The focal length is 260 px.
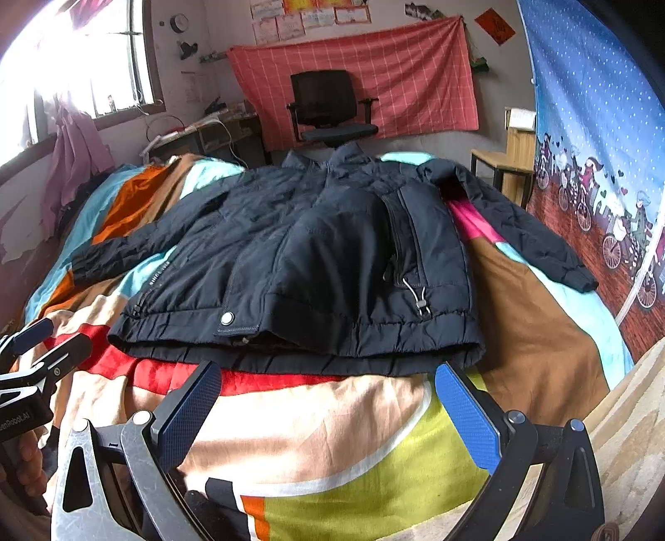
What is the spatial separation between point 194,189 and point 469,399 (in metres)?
0.785

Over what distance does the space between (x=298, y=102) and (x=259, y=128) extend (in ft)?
1.181

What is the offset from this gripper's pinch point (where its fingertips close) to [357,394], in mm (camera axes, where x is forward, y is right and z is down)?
(56, 20, 47)

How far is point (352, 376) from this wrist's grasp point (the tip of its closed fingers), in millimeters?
83

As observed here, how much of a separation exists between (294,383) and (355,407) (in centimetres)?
5.8

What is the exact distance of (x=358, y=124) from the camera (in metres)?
1.510

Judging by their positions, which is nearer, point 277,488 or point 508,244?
point 277,488

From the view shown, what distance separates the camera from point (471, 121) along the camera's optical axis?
5.094 ft

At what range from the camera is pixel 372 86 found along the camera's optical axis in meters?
1.503

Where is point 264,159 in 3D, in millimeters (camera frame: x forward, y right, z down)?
(1956, -566, -1106)

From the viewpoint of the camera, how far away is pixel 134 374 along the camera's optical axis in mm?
213

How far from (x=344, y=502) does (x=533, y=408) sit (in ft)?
0.557

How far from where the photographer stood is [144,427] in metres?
0.058

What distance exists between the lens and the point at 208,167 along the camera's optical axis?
0.703 m

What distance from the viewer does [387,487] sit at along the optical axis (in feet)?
0.449

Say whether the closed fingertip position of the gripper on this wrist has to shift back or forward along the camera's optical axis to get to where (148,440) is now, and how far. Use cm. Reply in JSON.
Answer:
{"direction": "back", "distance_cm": 7.4}

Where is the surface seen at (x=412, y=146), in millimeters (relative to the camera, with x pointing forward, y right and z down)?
(1829, 697, -1190)

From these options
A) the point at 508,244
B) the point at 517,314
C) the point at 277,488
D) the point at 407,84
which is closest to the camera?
the point at 277,488

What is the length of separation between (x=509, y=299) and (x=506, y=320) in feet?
0.121

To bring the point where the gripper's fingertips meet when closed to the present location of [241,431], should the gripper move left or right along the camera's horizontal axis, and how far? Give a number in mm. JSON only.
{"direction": "left", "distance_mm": 73}

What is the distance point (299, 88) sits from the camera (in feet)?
4.607

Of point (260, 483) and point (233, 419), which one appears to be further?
point (233, 419)

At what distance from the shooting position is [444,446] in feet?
0.483

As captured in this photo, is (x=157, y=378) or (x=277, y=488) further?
(x=157, y=378)

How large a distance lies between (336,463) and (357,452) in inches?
0.70

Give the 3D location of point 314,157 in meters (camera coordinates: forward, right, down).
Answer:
(1.945, -0.137, -1.094)

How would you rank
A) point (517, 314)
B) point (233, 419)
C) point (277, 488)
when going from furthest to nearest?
point (517, 314)
point (233, 419)
point (277, 488)
